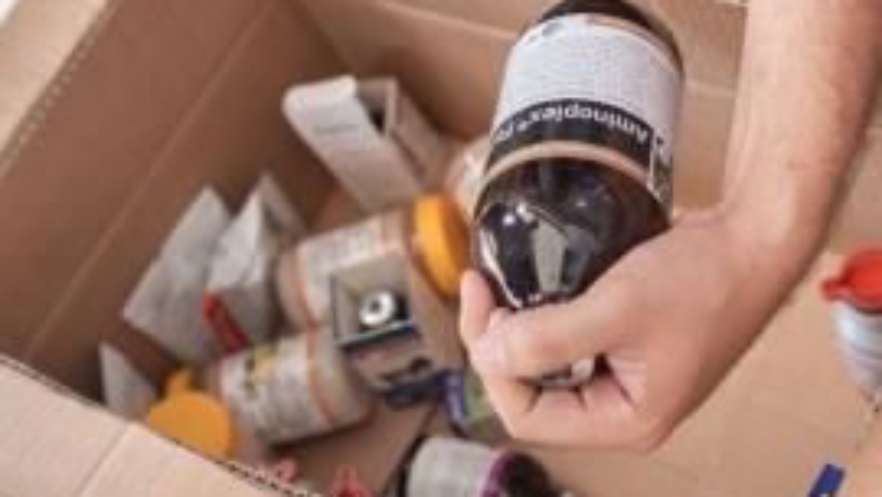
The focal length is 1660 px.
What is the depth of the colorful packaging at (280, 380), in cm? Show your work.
Edge pixels: (209, 371), (371, 408)
True size ≈ 9.5 cm
Apparent size = √((371 − 209)² + (408 − 371)²) = 166 px
Distance = focal length × true size ÷ apparent size = 1660 × 9.5 ÷ 166 = 95.0 cm
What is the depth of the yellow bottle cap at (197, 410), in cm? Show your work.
Edge pixels: (156, 399), (238, 452)
True size ≈ 5.3 cm
Apparent size = √((238 − 156)² + (452 − 399)²) = 98 px
Distance = focal length × true size ÷ apparent size = 1660 × 5.3 ÷ 98 = 89.8 cm
